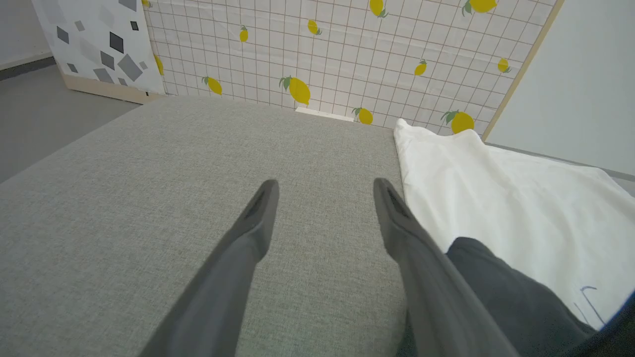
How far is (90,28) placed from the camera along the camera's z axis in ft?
3.019

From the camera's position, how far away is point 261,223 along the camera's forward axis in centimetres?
9.1

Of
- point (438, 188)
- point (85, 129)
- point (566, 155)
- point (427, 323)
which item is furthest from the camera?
point (566, 155)

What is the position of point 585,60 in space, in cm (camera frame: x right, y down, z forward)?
(95.6, -38.7, 80.4)

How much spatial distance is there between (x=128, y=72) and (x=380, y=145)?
3.859 ft

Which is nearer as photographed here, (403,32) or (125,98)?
(403,32)

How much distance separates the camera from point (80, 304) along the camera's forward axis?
0.498ft

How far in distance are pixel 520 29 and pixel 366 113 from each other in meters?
0.503

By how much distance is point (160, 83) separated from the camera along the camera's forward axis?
39.88 inches

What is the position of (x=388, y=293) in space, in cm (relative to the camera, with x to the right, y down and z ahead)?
(5.3, 9.1, 17.7)

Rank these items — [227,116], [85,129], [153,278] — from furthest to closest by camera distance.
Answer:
[85,129] → [227,116] → [153,278]

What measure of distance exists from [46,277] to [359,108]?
2.875ft

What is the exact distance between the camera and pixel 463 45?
2.364 feet

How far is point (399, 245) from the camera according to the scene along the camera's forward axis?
8.7 centimetres

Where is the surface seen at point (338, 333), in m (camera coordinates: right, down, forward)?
(0.014, 0.106, 0.155)

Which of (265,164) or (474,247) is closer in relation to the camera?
(474,247)

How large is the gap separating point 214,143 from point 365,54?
2.156 feet

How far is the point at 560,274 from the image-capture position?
200 mm

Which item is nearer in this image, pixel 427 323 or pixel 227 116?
pixel 427 323

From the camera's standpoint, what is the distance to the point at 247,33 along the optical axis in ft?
2.709

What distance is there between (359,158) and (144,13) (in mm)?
1019

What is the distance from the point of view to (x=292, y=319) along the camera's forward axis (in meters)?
0.159

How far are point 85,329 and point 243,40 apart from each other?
0.897 meters
